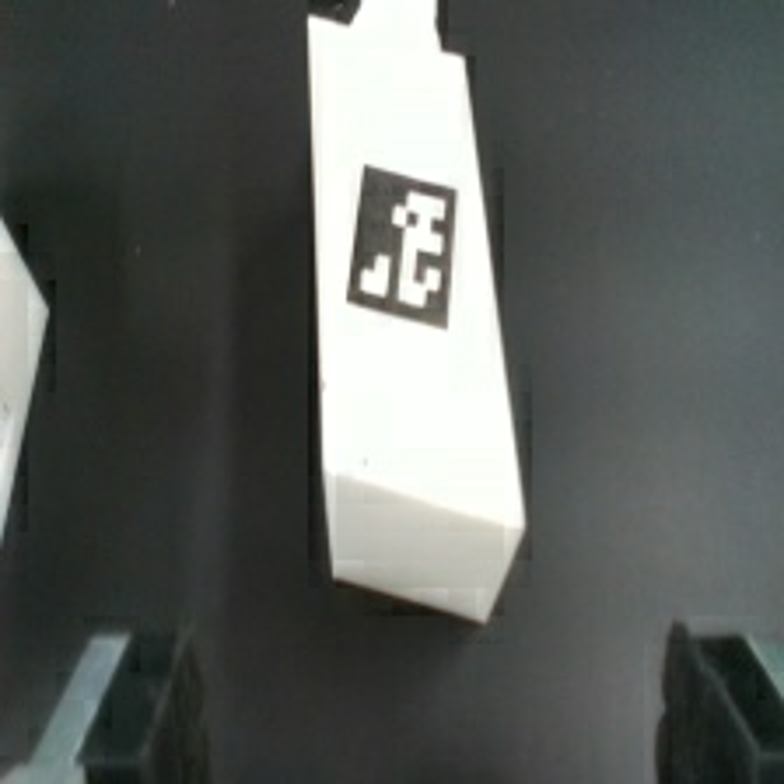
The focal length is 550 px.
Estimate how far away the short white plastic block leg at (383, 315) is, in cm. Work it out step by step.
Actual size: about 3.3 cm
Edge pixels: (320, 321), (494, 305)
Size in pixels = sqrt((494 - 320)^2 + (321 - 305)^2) = 175 px
Depth = focal length * actual size / size in pixels = 550 * 3.3 / 175 = 10.4 cm
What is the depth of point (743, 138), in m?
0.169
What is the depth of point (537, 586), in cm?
12.7
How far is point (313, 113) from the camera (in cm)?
11.9
